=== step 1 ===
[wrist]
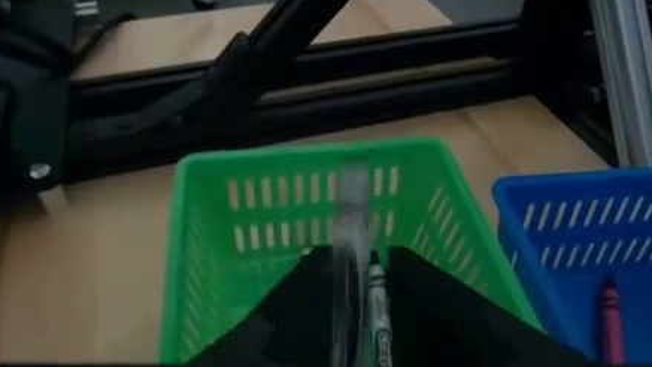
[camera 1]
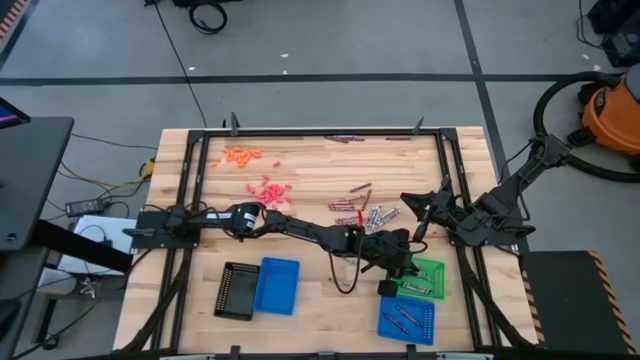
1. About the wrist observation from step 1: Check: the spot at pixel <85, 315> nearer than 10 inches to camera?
yes
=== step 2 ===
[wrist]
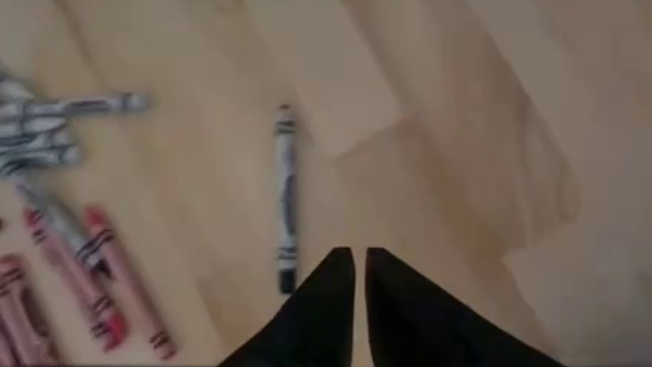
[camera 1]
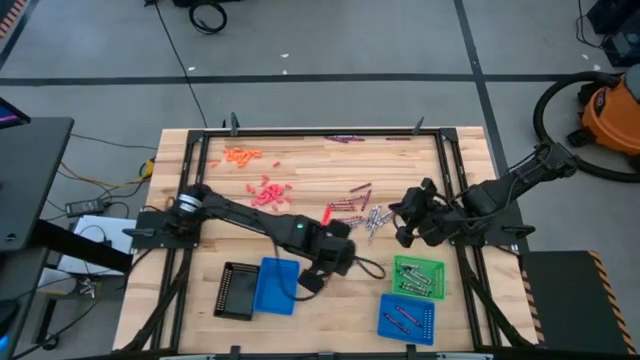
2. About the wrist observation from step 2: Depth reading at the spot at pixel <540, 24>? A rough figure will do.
The spot at pixel <540, 24> has a depth from the camera of 9 inches.
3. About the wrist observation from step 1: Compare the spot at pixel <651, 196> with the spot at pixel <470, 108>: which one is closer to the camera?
Of the spot at pixel <651, 196> and the spot at pixel <470, 108>, the shallower in depth is the spot at pixel <651, 196>.
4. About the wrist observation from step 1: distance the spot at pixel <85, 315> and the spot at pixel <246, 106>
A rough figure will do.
The spot at pixel <85, 315> and the spot at pixel <246, 106> are 5 inches apart.
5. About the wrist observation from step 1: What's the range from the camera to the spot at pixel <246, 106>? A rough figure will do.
From where the picture was taken, the spot at pixel <246, 106> is about 10 inches away.
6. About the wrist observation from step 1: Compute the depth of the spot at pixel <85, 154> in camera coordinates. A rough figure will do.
Measured from the camera, the spot at pixel <85, 154> is 10 inches away.
